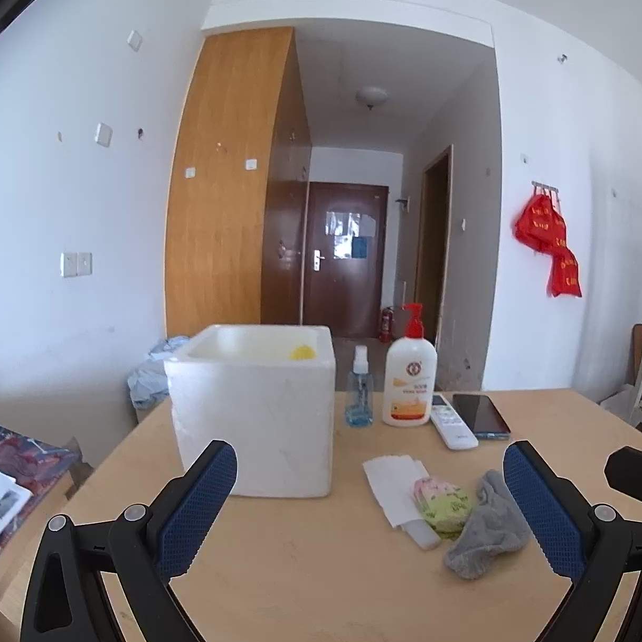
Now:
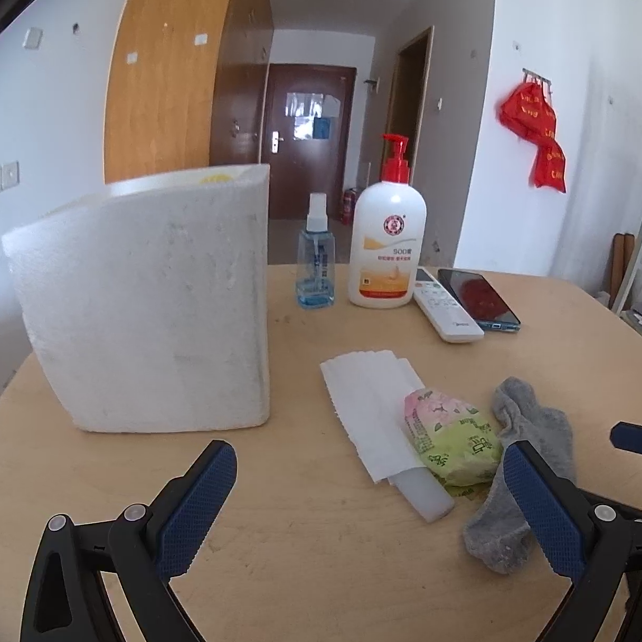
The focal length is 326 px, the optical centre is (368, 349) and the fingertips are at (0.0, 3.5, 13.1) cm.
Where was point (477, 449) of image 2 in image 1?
[455, 509]
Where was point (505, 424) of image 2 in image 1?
[482, 498]
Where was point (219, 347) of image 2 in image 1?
[306, 449]
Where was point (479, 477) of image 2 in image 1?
[457, 525]
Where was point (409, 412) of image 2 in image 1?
[417, 489]
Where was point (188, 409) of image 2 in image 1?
[280, 483]
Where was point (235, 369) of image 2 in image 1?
[314, 461]
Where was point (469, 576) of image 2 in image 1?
[447, 581]
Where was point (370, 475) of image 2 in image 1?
[390, 524]
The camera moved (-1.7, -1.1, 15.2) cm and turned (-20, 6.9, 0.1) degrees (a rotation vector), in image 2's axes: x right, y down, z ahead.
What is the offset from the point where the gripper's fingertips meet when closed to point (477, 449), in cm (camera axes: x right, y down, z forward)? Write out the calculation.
Match in image 1: (455, 509)
Lens distortion: too large to triangulate
Depth ≈ 18.7 cm
Right of the camera ≈ 6.7 cm
Down from the camera ≈ 6.2 cm
Offset = (right, down, depth) - fingertips = (6.7, 6.2, 18.7) - (0.0, 3.5, 13.1) = (6.7, 2.7, 5.6) cm
If I closed now, would that point be between the fingertips? no
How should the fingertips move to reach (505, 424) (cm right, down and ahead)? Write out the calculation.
Match in image 1: (482, 498)
Lens distortion: too large to triangulate
Depth ≈ 23.6 cm
Right of the camera ≈ 10.8 cm
Down from the camera ≈ 5.9 cm
Offset = (right, down, depth) - fingertips = (10.8, 5.9, 23.6) - (0.0, 3.5, 13.1) = (10.8, 2.4, 10.5) cm
If I closed now, would that point be between the fingertips? no
